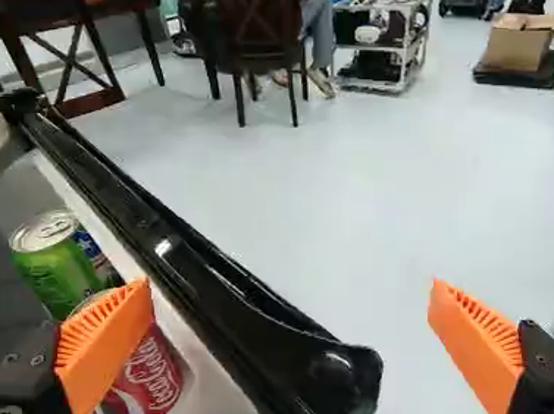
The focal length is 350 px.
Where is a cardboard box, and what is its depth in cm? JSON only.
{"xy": [520, 38], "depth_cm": 241.2}
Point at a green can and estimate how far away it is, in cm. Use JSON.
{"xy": [50, 260], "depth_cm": 27.4}
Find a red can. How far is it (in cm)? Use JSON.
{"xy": [144, 391], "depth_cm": 24.5}
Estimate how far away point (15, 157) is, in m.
0.389
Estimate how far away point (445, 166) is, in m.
1.704
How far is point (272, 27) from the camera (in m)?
1.919
